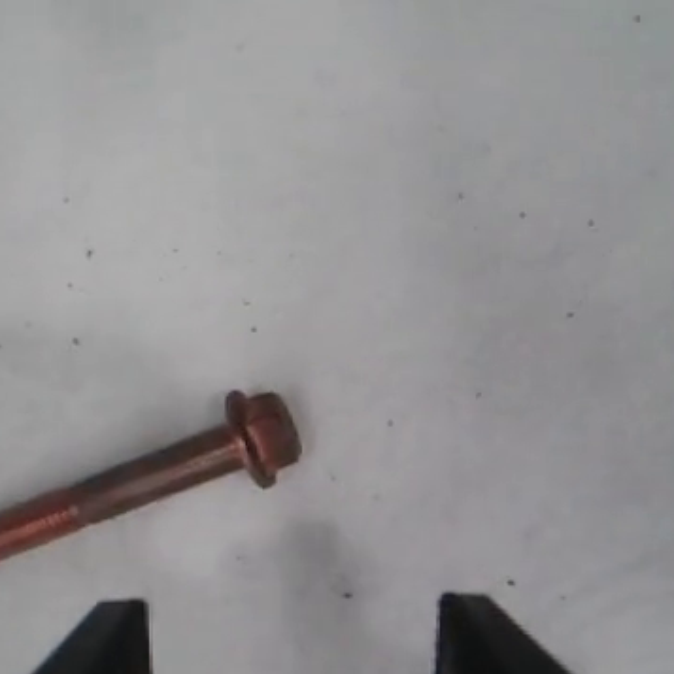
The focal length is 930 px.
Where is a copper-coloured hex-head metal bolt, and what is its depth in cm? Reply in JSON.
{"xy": [259, 438], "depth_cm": 17.7}
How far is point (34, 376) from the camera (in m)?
0.195
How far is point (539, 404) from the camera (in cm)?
17.9
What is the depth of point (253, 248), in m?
0.190
